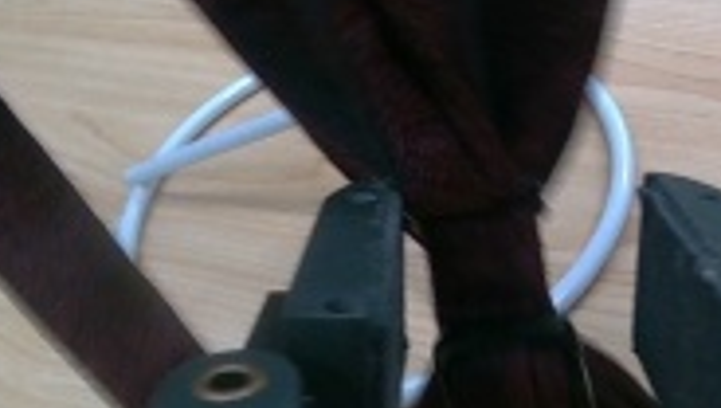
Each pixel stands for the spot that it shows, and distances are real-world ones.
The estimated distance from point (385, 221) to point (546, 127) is 2.9 cm.
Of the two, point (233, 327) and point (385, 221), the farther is point (233, 327).
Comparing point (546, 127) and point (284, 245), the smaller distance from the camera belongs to point (546, 127).
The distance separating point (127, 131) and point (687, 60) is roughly 16.9 cm.
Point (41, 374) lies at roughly 21.2 cm from the camera.
